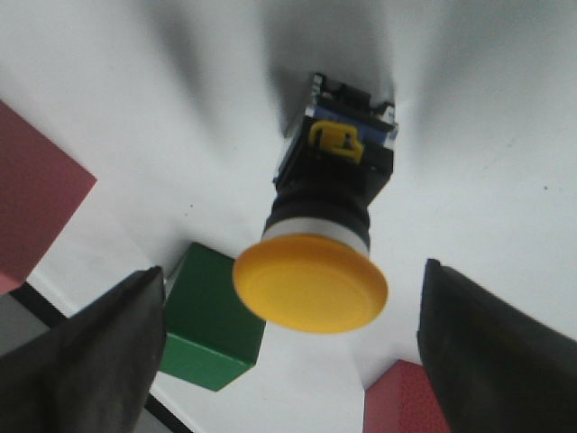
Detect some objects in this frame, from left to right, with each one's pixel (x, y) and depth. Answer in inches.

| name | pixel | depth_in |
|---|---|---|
| red block | [41, 187] | 7.3 |
| green block | [213, 339] | 8.0 |
| red block | [403, 400] | 10.2 |

